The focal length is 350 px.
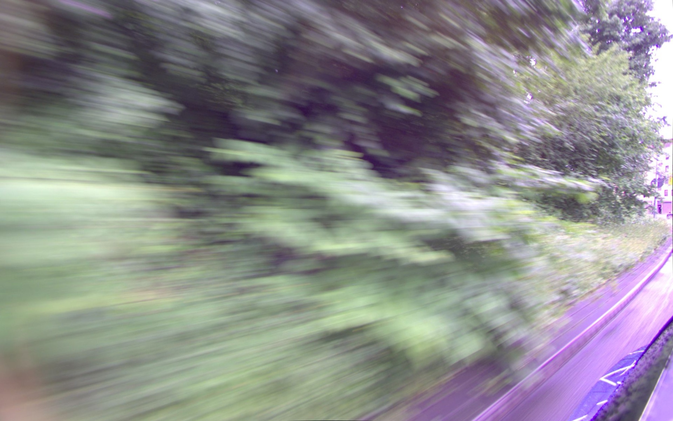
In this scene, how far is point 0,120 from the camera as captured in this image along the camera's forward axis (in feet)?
11.3

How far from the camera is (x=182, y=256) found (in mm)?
3843

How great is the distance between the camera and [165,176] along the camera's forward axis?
4150 millimetres

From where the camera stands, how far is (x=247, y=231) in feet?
14.6

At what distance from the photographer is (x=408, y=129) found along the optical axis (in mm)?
6561

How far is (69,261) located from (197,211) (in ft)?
4.48

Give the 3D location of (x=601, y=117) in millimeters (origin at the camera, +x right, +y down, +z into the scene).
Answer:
(9775, -3094, 12617)

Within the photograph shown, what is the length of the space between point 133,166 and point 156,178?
32cm

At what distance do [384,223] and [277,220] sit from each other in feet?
2.69

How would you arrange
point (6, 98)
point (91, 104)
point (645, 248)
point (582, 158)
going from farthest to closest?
point (582, 158), point (645, 248), point (6, 98), point (91, 104)

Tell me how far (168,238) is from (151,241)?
61cm

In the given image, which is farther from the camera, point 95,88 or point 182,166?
point 182,166

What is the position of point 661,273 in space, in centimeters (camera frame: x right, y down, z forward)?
(754, 147, 796)

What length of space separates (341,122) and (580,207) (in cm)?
1355

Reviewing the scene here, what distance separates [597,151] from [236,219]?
15147mm

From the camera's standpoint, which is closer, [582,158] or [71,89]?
[71,89]

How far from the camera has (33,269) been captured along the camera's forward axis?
2688 millimetres

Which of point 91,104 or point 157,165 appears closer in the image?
point 91,104

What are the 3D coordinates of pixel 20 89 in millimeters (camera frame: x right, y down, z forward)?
(-3101, -1119, 3469)

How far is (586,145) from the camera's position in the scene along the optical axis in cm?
1250

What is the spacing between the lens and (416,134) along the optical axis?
5586 mm

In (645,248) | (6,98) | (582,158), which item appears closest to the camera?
(6,98)

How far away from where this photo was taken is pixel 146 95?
3247mm
